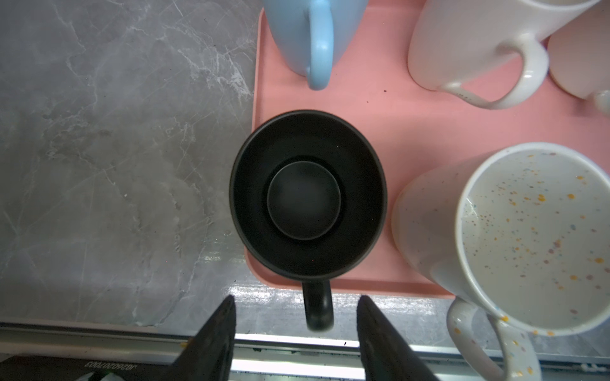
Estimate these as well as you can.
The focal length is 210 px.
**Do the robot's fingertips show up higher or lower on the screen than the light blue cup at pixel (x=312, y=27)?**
Lower

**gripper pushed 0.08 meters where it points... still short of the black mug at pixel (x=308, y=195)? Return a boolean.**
True

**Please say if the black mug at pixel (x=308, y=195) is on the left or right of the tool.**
Right

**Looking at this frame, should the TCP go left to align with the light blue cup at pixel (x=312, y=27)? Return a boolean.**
False

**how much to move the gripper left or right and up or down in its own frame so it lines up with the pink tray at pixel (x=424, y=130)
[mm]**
Right: 127 millimeters, up: 40 millimeters

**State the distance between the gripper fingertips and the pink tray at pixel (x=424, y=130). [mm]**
Roughly 198 millimeters

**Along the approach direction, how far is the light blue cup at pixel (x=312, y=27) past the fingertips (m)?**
Roughly 0.084 meters

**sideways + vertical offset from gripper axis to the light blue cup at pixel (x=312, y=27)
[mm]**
Right: 10 millimeters, up: 109 millimeters

